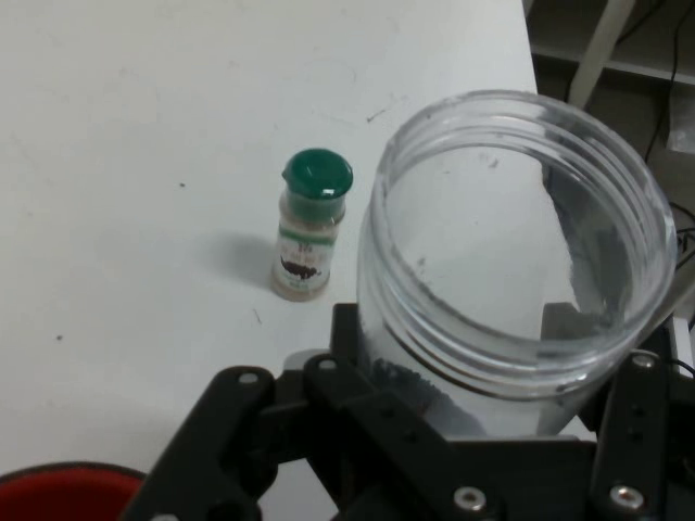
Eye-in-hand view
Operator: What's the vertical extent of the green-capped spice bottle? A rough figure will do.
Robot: 4 in.
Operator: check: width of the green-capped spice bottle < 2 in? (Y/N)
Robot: Y.
